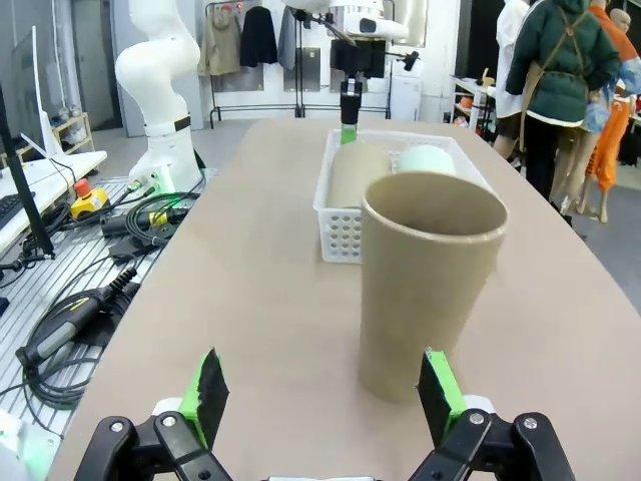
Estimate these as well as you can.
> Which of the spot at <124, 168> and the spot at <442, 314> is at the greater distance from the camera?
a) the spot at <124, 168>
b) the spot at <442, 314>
a) the spot at <124, 168>
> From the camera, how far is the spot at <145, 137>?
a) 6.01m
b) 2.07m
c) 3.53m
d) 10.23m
c) 3.53m
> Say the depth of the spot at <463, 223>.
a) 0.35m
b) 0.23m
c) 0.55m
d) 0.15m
b) 0.23m
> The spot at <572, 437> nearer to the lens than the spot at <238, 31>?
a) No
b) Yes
b) Yes
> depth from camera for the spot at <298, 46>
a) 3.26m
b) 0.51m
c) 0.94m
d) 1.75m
a) 3.26m
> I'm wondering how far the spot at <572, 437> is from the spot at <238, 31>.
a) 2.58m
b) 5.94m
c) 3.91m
c) 3.91m
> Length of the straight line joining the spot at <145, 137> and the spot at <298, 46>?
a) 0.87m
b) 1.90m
b) 1.90m
